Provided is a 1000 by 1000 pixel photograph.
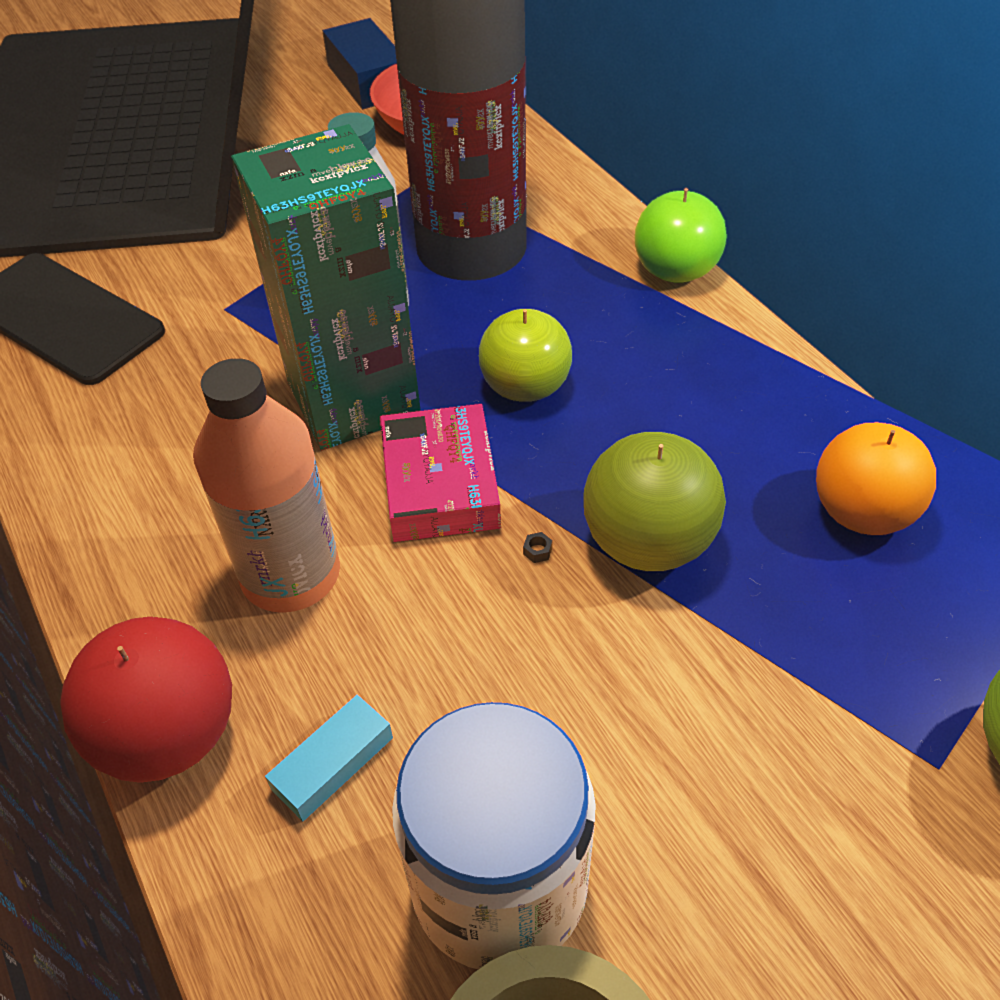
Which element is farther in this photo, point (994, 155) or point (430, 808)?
point (994, 155)

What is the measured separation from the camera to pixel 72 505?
2.248 feet

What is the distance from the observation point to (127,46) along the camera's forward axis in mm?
1041

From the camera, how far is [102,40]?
1052mm

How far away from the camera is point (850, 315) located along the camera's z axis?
123.5cm

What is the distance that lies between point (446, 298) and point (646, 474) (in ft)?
0.93

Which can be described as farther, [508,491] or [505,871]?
[508,491]

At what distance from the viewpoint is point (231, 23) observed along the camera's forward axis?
106.7 centimetres

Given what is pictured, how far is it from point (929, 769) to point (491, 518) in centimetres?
28.1

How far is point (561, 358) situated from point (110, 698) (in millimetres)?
351

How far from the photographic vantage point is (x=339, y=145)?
2.012ft

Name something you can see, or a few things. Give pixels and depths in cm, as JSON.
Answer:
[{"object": "nut", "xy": [537, 540], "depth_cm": 65.2}, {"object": "phone", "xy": [72, 319], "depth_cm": 79.0}]

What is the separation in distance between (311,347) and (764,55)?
0.79 m

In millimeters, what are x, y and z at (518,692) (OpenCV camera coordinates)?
(10, 107, 590)

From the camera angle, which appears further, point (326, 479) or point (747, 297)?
point (747, 297)

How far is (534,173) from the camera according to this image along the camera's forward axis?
0.91m

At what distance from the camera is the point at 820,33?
109.5cm

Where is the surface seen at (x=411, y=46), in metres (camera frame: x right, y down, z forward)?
(-0.057, -0.293, 0.686)
